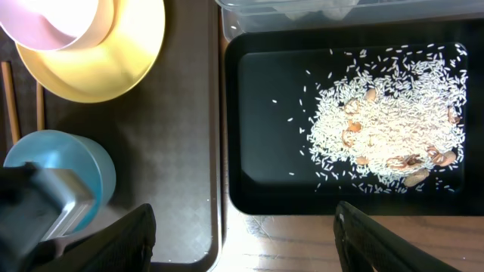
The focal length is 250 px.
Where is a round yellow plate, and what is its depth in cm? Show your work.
Location: (89, 75)
Edge pixels: (40, 82), (164, 26)
Size in pixels = sqrt((164 - 40)**2 + (82 - 26)**2) = 136 px
Actual size ~ 16.4 cm
Distance = focal length * actual size / size in pixels = 250 * 16.4 / 136 = 30.1 cm
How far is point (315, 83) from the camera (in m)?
0.28
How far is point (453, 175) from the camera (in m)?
0.27
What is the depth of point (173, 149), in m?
0.30
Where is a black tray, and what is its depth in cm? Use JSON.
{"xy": [268, 57], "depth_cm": 28.2}
